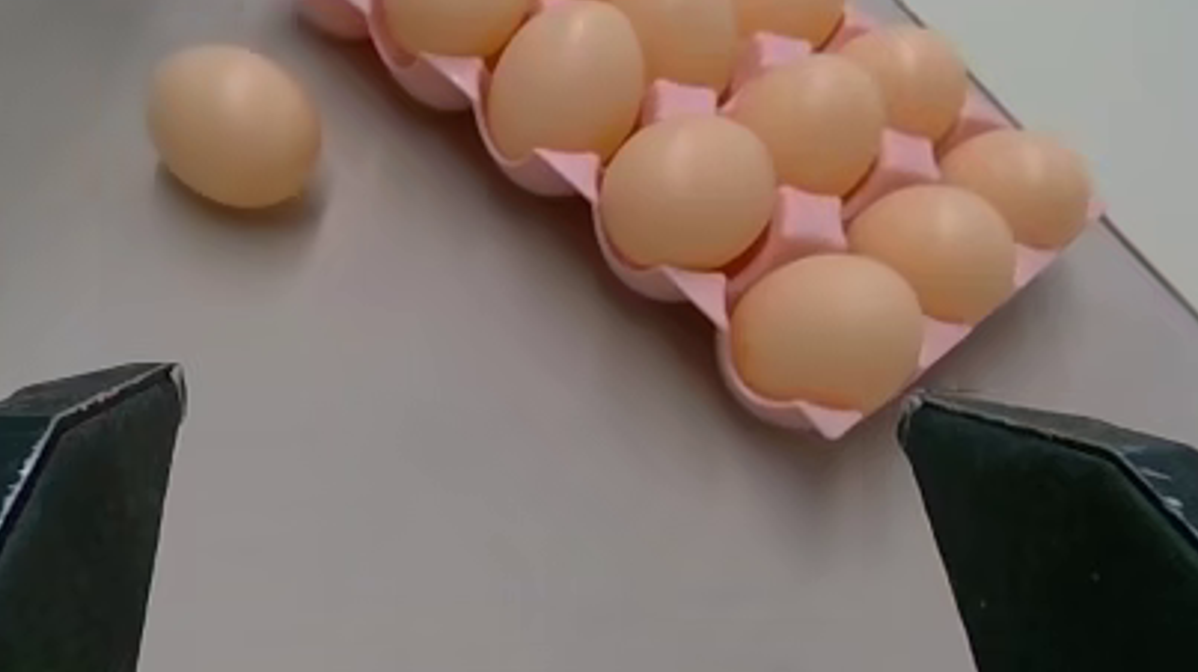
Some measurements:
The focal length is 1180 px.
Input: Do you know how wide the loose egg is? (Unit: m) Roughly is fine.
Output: roughly 0.04 m
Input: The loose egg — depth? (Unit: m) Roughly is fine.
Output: roughly 0.29 m
